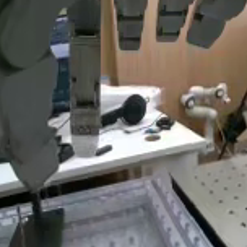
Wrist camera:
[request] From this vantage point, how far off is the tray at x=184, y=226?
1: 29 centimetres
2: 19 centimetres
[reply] 1
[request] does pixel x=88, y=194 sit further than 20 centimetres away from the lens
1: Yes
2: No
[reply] 1
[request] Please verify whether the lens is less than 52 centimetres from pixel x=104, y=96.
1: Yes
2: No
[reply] 2
